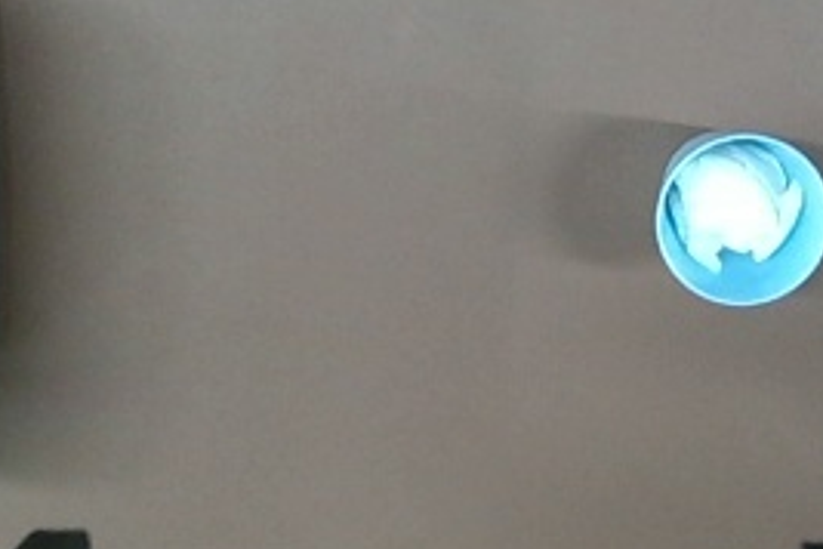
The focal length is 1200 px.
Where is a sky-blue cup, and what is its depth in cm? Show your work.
Position in the image: (747, 282)
Endpoints: (744, 134), (744, 306)
Span in the image = 306 - 134 = 172 px
Physical span ≈ 8.5 cm
Depth = focal length * physical span / span in the image = 1200 * 8.5 / 172 = 59.3 cm
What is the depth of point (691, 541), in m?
0.64
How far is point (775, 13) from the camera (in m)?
0.59
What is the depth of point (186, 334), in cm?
63.4
